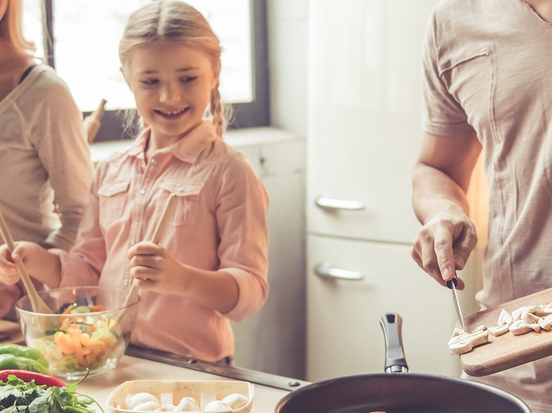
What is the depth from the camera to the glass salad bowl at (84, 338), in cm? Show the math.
Edges: (16, 310), (137, 310)
True size across the view ≈ 19.5 cm
Apparent size = 137 − 16 = 121 px
Focal length ≈ 960 px
Distance = focal length × true size ÷ apparent size = 960 × 19.5 ÷ 121 = 154.7 cm
